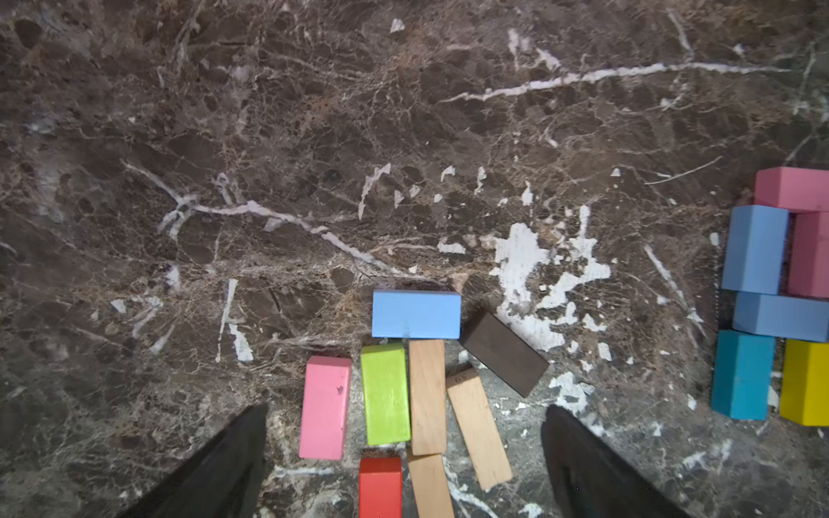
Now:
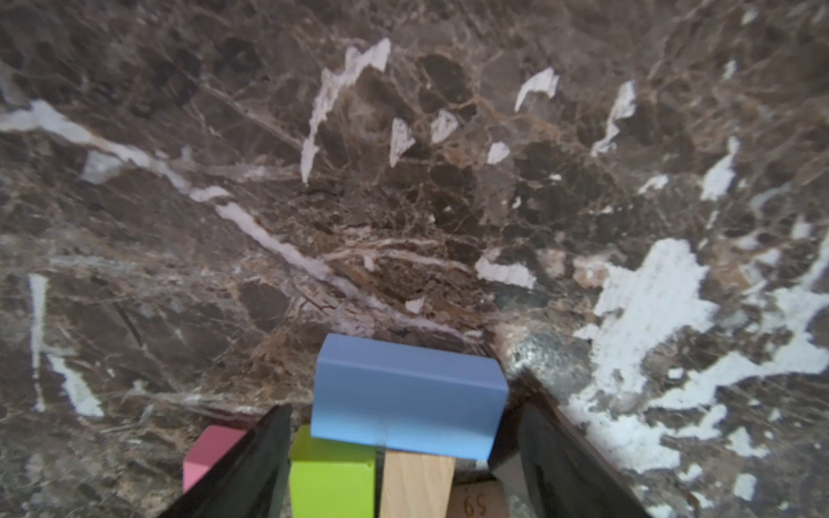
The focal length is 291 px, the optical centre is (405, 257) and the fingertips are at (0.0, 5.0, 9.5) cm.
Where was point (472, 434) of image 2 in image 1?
[449, 324]
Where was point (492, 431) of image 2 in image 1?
[459, 324]
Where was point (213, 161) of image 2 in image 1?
[321, 215]
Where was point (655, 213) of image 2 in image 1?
[507, 213]
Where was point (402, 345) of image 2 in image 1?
[410, 289]
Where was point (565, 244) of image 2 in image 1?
[474, 231]
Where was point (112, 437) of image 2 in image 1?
[256, 373]
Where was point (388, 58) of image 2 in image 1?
[390, 169]
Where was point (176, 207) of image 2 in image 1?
[304, 237]
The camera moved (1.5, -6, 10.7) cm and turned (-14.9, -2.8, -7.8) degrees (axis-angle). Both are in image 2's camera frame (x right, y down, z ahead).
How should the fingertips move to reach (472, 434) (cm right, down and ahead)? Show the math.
Same point in image 1: (449, 324)
Lens distortion: small
Without the rotation = (449, 324) rotated by (14.9, 2.8, 7.8) degrees = (458, 254)
Parallax in y = 254 - 434 = -180 px
Pixels from centre = 254 - 257 = -3 px
Depth = (focal length * move down - pixels from centre * move ahead) / parallax = (291 * (-6) - (-3) * 10.7) / (-180) = (-1746 - (-32.1)) / (-180) = -1713.9 / (-180) = 9.5 cm
Right of the camera ≈ 2.2 cm
Down from the camera ≈ 5.5 cm
Offset = (right, down, depth) - fingertips = (2.2, 5.5, 9.5) - (0.0, 5.0, 9.5) = (2.2, 0.5, 0.0) cm
If I closed now, would that point be between the fingertips? maybe
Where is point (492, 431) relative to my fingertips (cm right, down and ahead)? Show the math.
Same point in image 1: (459, 324)
Lens distortion: small
Without the rotation = (459, 324) rotated by (14.9, 2.8, 7.8) degrees = (468, 255)
Parallax in y = 255 - 431 = -176 px
Pixels from centre = 255 - 257 = -2 px
Depth = (focal length * move down - pixels from centre * move ahead) / parallax = (291 * (-6) - (-2) * 10.7) / (-176) = (-1746 - (-21.4)) / (-176) = -1724.6 / (-176) = 9.8 cm
Right of the camera ≈ 3.0 cm
Down from the camera ≈ 5.5 cm
Offset = (right, down, depth) - fingertips = (3.0, 5.5, 9.8) - (0.0, 5.0, 9.5) = (3.0, 0.5, 0.3) cm
If I closed now, would that point be between the fingertips? maybe
